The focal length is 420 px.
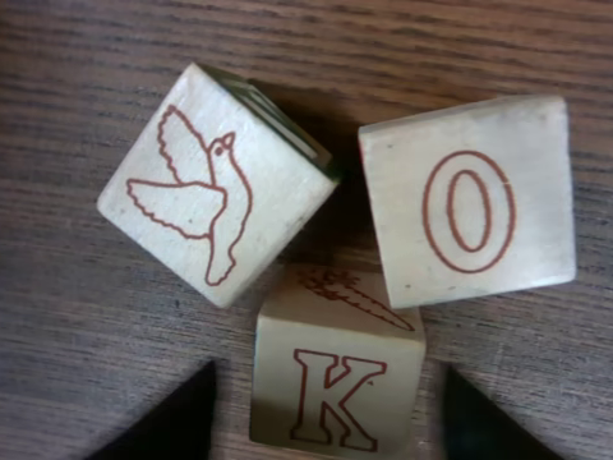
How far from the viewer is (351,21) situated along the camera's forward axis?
0.277ft

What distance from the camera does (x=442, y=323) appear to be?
0.10 m

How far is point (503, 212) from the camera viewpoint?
61 millimetres

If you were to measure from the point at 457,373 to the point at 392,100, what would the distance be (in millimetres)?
58

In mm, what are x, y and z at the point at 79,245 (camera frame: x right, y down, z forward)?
(-57, 4, 107)

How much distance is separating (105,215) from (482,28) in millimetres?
80

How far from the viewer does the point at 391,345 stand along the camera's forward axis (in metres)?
0.07

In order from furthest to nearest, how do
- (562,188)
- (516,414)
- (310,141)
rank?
(516,414), (310,141), (562,188)

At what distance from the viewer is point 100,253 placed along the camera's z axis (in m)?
0.11

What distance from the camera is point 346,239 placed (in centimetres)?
9.7

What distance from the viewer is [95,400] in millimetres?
120

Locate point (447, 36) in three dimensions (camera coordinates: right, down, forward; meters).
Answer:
(0.029, -0.040, 0.083)

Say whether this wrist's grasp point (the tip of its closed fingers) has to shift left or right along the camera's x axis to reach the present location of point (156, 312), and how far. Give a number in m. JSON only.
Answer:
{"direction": "left", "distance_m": 0.044}

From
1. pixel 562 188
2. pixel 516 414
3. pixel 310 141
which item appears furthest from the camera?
pixel 516 414

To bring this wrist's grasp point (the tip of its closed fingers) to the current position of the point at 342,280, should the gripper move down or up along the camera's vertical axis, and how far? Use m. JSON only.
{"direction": "up", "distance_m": 0.023}

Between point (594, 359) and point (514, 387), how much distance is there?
0.066 feet

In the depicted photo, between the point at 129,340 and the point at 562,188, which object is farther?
the point at 129,340

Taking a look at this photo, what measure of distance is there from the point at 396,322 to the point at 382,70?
52 mm

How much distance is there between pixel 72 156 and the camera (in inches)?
3.97

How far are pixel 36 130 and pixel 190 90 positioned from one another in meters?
0.06

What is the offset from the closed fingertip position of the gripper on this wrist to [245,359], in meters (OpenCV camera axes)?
(-0.021, -0.001, 0.015)

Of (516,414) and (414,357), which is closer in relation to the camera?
(414,357)

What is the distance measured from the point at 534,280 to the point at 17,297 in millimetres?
124

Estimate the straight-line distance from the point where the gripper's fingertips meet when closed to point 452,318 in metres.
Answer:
0.03

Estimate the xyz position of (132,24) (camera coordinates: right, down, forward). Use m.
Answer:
(-0.037, -0.044, 0.091)

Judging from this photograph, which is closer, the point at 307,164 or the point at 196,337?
the point at 307,164

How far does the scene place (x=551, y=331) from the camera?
96mm
